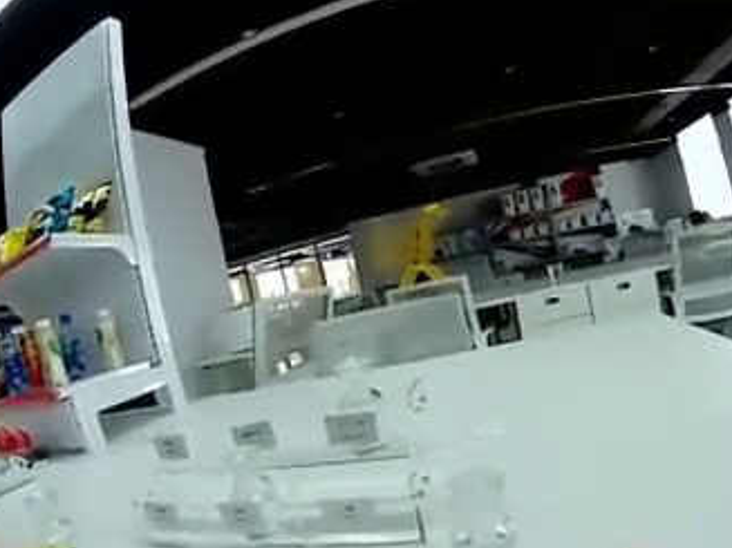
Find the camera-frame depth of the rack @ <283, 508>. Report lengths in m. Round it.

0.4 m

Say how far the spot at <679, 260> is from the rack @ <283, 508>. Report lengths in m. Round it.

2.5 m

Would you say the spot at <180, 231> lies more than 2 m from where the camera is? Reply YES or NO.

YES

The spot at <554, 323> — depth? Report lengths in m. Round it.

2.3 m

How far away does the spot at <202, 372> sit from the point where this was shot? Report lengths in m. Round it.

2.9 m

